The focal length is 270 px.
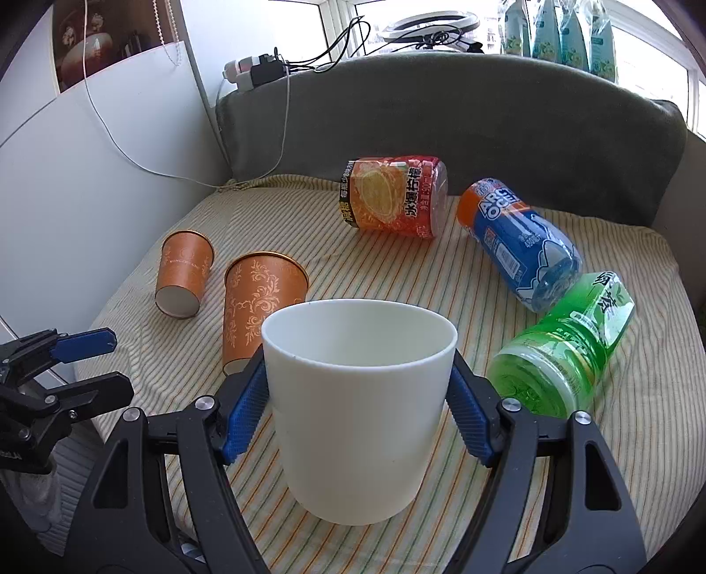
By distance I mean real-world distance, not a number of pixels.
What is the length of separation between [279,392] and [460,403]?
0.062 meters

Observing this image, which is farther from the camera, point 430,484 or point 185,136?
point 185,136

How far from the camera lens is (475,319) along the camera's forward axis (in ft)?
0.643

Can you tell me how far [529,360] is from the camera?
102mm

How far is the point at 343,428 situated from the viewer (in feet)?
0.231

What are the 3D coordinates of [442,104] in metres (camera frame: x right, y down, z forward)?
(0.113, -0.225, 0.285)

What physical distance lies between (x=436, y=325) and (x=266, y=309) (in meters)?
0.109

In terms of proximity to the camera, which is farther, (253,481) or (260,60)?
(260,60)

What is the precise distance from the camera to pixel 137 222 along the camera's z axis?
39.3 cm

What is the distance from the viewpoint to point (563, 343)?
101 millimetres

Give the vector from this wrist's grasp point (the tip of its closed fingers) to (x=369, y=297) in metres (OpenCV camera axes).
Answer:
(0.012, -0.021, 0.103)

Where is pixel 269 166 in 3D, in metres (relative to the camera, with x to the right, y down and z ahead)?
(-0.162, -0.215, 0.471)

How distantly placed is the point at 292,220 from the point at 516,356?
0.312 metres

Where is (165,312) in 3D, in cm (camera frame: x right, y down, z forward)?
(-20.1, 3.5, 23.7)

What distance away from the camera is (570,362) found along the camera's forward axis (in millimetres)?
93

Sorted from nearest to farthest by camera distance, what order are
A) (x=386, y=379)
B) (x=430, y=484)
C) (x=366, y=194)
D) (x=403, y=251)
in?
(x=386, y=379) → (x=430, y=484) → (x=366, y=194) → (x=403, y=251)

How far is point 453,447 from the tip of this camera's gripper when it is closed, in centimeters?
8.6

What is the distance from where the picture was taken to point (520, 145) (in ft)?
0.893

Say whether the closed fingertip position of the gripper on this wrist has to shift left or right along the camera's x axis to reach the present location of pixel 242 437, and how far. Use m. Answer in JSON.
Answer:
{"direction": "left", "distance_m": 0.037}

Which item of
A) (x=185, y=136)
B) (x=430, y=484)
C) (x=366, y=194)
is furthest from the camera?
(x=185, y=136)

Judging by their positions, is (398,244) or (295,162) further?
(295,162)

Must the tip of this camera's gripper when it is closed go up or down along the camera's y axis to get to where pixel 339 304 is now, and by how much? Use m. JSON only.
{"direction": "up", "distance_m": 0.025}

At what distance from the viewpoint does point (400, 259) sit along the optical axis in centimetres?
25.9

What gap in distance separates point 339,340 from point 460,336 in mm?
110

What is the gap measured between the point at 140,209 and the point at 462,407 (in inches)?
22.76

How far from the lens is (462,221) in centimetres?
24.4

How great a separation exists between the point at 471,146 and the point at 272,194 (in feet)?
1.025
